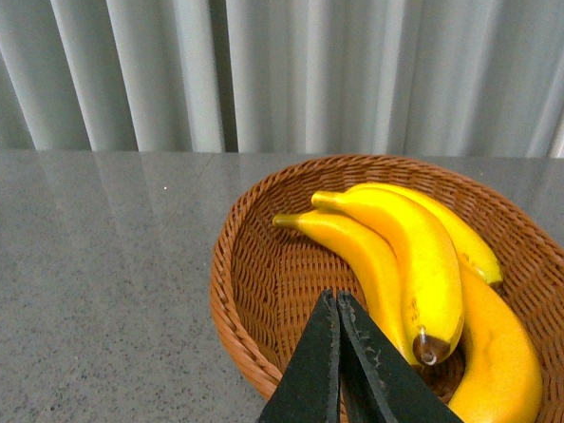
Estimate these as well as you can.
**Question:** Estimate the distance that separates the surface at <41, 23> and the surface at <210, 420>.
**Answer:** They're about 0.633 m apart.

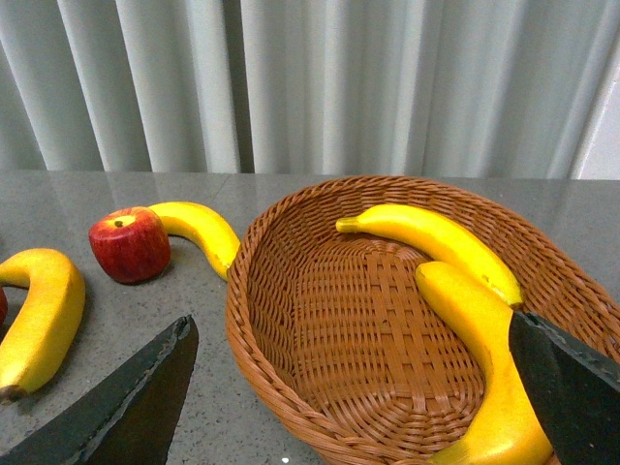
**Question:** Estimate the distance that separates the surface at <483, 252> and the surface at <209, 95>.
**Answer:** They're about 0.463 m apart.

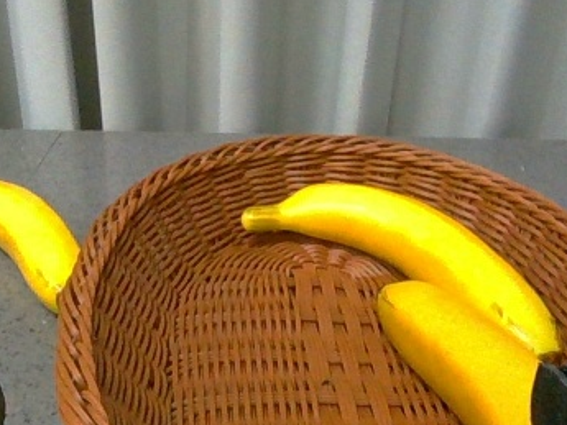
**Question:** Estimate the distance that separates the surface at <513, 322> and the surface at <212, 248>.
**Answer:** They're about 0.177 m apart.

